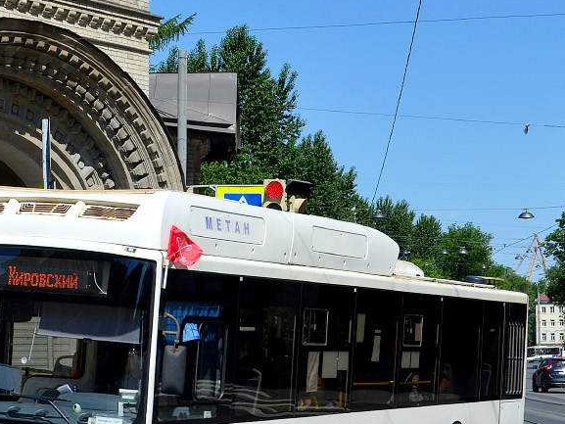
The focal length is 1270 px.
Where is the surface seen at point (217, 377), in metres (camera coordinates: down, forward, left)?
(1.38, 10.60, 0.54)

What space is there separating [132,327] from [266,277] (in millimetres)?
2048

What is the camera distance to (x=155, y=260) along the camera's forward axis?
385 inches

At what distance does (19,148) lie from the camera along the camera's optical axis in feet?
70.1

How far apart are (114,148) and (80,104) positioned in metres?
1.04

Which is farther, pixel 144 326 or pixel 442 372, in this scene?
pixel 442 372

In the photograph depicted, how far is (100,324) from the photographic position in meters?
9.66

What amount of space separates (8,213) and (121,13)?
13011 millimetres

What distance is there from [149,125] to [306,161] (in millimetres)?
30647

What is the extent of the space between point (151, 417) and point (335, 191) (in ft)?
147

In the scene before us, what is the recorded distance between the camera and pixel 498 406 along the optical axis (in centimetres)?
1693

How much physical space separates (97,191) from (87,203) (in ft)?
0.42

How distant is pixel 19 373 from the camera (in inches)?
381

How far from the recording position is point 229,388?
424 inches

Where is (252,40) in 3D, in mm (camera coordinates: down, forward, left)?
(-7805, 58251, 1397)

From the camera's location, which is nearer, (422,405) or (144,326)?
(144,326)

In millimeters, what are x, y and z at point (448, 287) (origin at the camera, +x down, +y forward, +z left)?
(901, 15417, -1975)

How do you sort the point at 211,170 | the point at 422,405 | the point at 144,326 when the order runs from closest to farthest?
the point at 144,326 → the point at 422,405 → the point at 211,170

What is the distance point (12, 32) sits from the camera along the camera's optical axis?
1967 centimetres

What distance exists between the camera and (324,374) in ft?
40.7

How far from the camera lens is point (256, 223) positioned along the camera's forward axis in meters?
11.5

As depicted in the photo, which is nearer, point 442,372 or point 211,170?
point 442,372

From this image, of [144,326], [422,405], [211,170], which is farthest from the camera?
[211,170]
